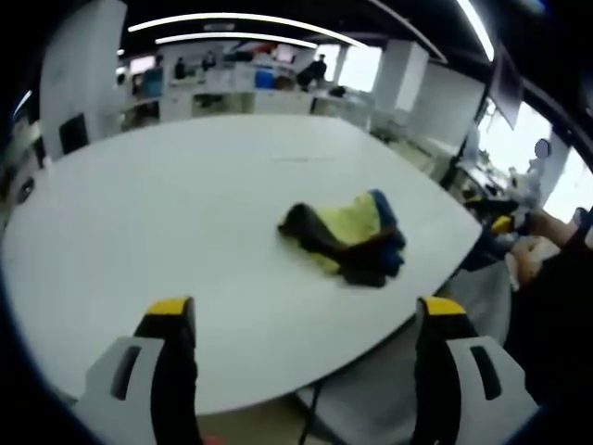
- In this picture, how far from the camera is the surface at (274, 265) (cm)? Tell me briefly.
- Maybe 34.1 cm.
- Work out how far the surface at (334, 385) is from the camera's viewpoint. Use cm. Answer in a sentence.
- The camera is 20.2 cm from the surface at (334, 385).
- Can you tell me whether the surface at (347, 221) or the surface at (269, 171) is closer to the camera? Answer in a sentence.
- The surface at (347, 221) is nearer the lens.
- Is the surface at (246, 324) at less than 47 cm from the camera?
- Yes.
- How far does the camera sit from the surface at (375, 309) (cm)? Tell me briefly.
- Estimated at 30.6 cm.
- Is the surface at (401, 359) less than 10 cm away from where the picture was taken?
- No.
